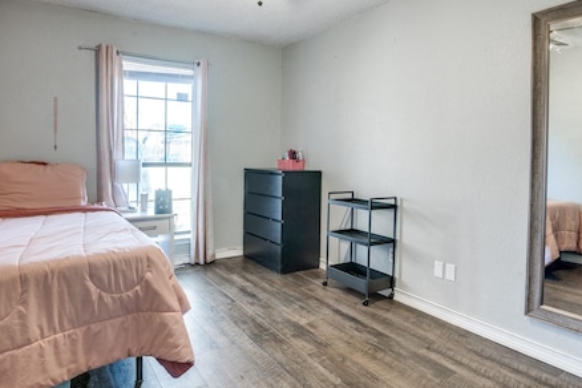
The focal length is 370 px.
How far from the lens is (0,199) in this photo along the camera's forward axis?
2.74 meters

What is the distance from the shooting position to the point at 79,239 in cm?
184

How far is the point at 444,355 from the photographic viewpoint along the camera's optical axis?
225 cm

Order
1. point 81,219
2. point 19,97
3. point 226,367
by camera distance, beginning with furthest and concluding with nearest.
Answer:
1. point 19,97
2. point 81,219
3. point 226,367

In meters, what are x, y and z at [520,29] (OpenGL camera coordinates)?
(1.39, 1.00, -2.23)

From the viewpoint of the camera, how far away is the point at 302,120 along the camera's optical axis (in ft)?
13.6

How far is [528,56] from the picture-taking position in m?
2.20

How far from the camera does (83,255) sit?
158 cm

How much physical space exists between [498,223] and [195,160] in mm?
2803

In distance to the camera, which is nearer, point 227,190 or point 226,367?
point 226,367

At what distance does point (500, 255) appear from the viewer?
7.90ft

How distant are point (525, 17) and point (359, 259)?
7.39ft

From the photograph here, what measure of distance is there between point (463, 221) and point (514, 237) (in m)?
0.34

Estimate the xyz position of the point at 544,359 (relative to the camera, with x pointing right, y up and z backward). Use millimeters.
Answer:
(1430, -929, -2205)

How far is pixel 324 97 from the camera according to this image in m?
3.80

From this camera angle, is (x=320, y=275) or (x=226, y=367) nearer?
(x=226, y=367)

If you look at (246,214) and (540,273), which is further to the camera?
(246,214)

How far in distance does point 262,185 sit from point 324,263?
104cm

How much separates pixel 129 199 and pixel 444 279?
2953mm

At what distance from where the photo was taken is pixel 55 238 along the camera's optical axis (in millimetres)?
1860

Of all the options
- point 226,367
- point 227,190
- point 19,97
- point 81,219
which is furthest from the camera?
point 227,190

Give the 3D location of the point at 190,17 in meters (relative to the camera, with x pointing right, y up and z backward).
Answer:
(-0.97, 1.69, -3.43)

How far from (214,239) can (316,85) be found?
2019 mm
